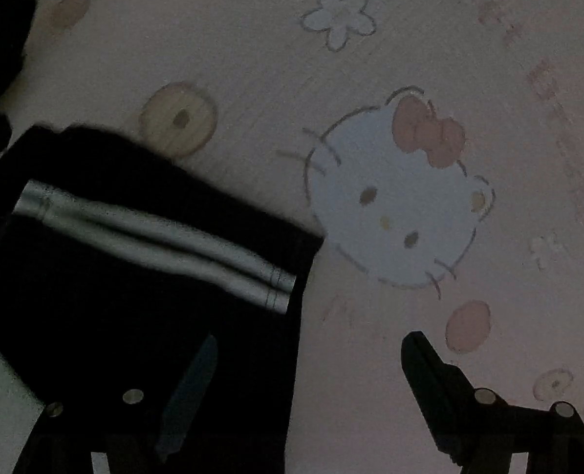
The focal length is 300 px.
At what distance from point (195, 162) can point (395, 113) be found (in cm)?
15.6

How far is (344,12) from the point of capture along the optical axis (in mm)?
187

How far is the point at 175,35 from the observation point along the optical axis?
0.638ft

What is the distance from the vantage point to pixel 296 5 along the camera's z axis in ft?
0.61

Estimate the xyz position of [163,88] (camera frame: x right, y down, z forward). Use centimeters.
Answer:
(-10.1, -11.7, 20.2)

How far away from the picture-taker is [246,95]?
208 mm

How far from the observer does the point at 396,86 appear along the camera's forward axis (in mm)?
205

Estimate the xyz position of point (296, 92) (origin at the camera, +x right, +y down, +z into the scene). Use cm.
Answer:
(0.2, -10.8, 20.9)

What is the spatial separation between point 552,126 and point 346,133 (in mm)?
210

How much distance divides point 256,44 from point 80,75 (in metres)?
0.16

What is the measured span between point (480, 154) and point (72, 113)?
34.7 centimetres

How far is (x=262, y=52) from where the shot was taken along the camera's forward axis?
0.20m

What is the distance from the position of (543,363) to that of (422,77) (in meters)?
0.39

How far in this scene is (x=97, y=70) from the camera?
0.623 feet

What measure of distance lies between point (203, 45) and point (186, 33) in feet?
0.07

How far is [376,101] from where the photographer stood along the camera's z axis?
210 mm

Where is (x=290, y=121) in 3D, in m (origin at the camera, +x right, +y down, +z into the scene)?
(-0.002, -0.086, 0.214)

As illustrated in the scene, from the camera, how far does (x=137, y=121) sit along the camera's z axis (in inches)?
7.87
